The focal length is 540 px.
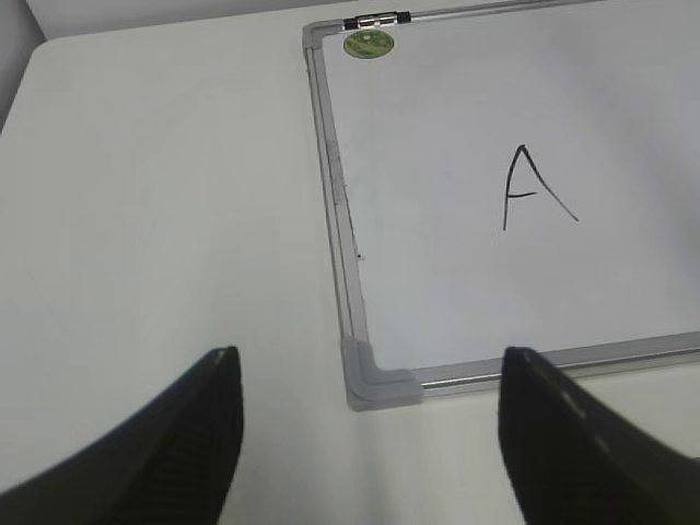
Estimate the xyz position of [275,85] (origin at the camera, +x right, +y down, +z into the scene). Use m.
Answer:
(-0.077, -0.164, 0.556)

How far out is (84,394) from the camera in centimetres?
36.1

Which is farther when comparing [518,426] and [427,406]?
[427,406]

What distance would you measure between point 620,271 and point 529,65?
0.254 m

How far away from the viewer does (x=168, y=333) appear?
0.386 meters

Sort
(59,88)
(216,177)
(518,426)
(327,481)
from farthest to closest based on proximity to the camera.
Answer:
(59,88)
(216,177)
(327,481)
(518,426)

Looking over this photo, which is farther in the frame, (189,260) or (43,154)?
(43,154)

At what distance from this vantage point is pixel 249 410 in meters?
0.347

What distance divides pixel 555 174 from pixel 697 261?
0.122 meters

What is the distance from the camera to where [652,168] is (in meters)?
0.450

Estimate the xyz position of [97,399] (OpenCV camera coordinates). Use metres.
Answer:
(-0.167, 0.103, 0.358)

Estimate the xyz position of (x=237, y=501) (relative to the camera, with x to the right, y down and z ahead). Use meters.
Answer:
(-0.065, 0.149, 0.315)

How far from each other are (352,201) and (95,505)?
0.386 m

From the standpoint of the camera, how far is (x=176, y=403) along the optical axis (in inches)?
3.83

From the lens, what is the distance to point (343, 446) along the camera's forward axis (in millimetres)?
330

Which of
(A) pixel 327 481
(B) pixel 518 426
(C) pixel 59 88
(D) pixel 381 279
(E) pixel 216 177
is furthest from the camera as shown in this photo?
(C) pixel 59 88

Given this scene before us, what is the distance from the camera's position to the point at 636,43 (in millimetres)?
558

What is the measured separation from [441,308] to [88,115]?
0.406 m

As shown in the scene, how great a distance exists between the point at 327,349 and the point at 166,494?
278 millimetres

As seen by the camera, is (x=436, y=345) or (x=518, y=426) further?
(x=436, y=345)

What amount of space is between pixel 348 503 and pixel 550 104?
0.390m

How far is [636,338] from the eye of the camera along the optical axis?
358 millimetres

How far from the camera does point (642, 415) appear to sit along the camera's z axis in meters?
0.333
